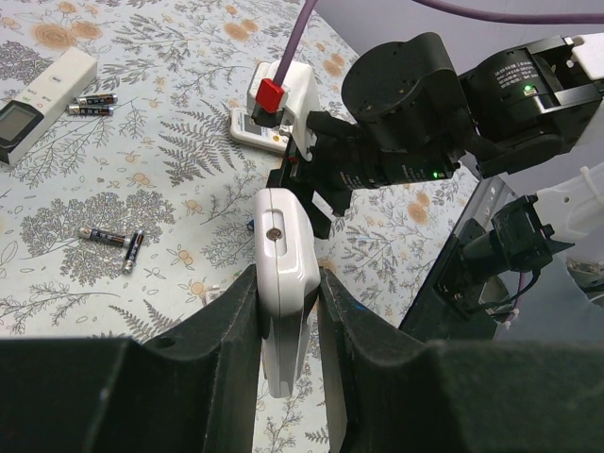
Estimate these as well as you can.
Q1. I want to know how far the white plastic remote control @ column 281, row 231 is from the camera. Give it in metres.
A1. Close to 0.118 m.

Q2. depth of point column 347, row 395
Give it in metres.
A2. I'd estimate 0.062 m.

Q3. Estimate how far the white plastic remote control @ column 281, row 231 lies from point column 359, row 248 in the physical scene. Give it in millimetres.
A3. 378 mm

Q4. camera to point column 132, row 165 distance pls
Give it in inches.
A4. I'd estimate 15.2 in.

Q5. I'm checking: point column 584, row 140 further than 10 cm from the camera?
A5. Yes

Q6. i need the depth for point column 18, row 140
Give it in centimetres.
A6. About 31.7 cm.

